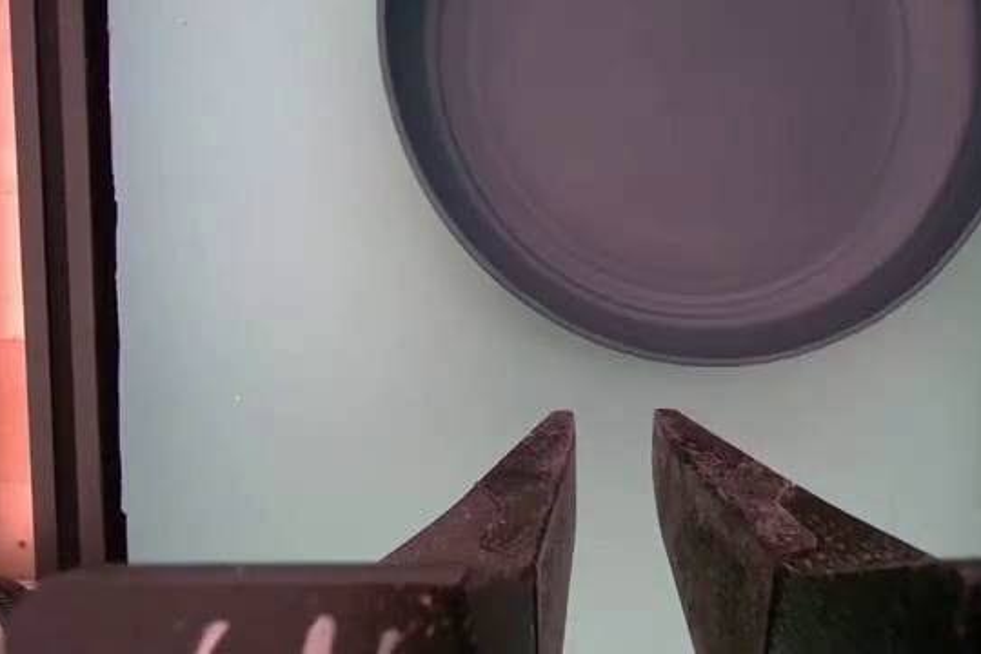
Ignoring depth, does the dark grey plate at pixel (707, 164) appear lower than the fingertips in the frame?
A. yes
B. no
B.
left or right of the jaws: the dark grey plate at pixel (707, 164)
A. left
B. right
B.
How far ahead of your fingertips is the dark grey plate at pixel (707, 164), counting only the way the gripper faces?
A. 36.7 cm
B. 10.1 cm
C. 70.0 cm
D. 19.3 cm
B.
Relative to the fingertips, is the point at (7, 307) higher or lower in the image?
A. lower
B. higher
B.
